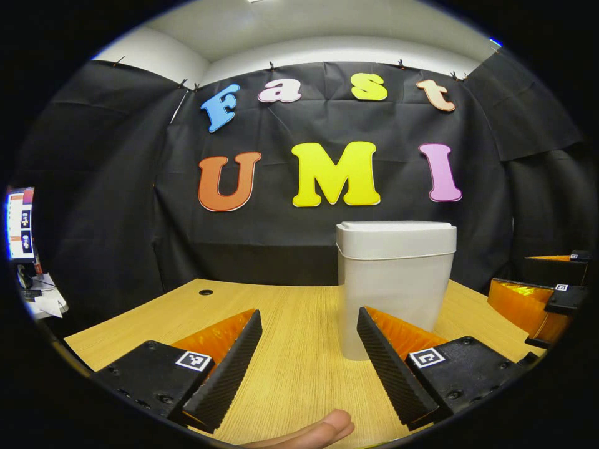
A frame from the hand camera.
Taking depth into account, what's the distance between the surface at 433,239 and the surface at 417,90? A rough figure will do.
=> That's roughly 99 centimetres.
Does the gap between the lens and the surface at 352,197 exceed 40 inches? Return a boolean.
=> False
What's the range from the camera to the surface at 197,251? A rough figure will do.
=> It's about 77 centimetres away.
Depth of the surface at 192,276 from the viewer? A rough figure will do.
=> Roughly 78 centimetres.
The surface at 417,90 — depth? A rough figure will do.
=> Its depth is about 65 centimetres.
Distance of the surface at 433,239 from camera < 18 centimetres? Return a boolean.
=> False
